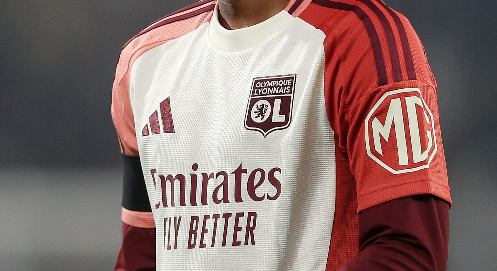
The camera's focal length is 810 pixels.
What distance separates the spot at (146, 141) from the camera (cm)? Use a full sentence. The camera sees the spot at (146, 141) at a depth of 122 cm.
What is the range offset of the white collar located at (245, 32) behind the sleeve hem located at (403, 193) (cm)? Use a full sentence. The distance from the camera to the white collar located at (245, 32) minus the distance to the sleeve hem located at (403, 193) comes out to 20 cm.
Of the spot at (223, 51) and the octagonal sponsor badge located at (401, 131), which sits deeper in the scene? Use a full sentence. Between the spot at (223, 51) and the octagonal sponsor badge located at (401, 131), the greater distance from the camera belongs to the spot at (223, 51).
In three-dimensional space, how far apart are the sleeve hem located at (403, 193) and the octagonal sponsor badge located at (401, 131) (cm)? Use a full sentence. The segment joining the sleeve hem located at (403, 193) and the octagonal sponsor badge located at (401, 131) has a length of 8 cm.
